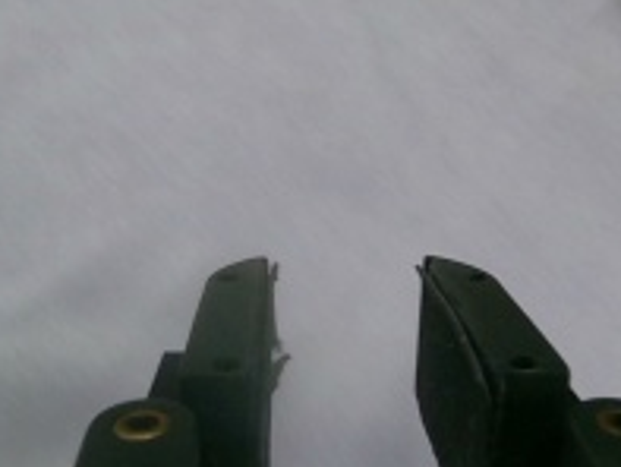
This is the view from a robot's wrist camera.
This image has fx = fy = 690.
**Question:** Figure out whether the point at 609,310 or the point at 550,414 is nearer the camera.
**Answer:** point at 550,414

**Question:** Range to the point at 108,99? Use inches. Leave out the unit.
**Answer:** 7.5

**Question:** distance between the point at 499,437 and the point at 108,99? Use inches. Leave out the unit.
**Answer:** 5.9

**Question:** Range to the point at 351,459? Use inches. Leave out the unit.
**Answer:** 6.0

**Question:** is the point at 499,437 behind the point at 345,276 depth-wise
**Answer:** no

**Question:** Estimate the distance between the camera and the point at 70,380. Use inches. Leave out the unit.
**Answer:** 5.5

